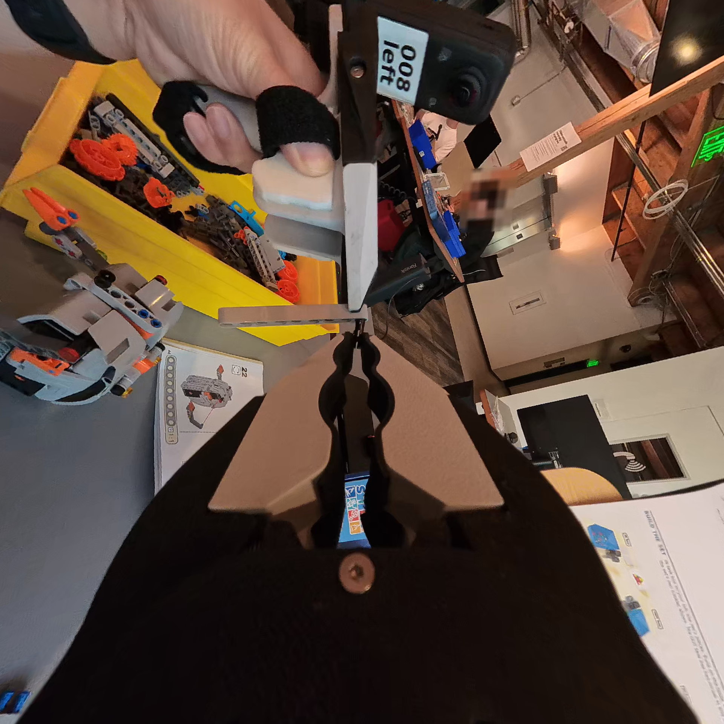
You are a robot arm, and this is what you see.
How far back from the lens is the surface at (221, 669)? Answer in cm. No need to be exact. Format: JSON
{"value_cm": 4}
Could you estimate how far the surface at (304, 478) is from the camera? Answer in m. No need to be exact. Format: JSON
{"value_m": 0.07}
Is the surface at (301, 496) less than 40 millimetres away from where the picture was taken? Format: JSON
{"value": false}
